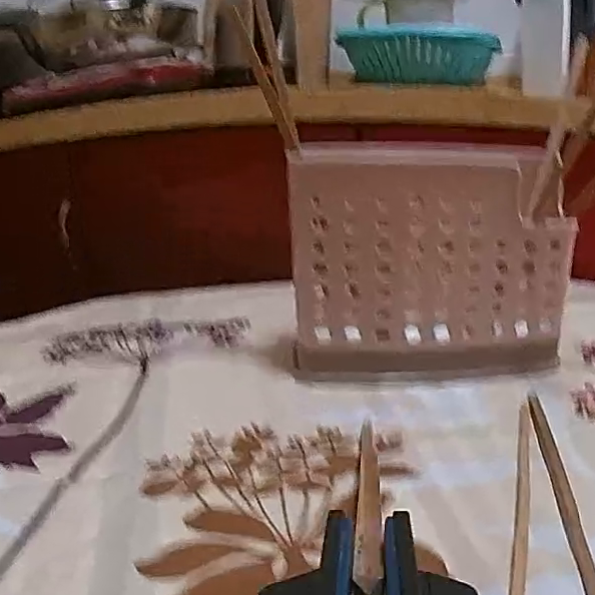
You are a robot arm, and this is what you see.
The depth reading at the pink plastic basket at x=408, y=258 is 0.367 m.
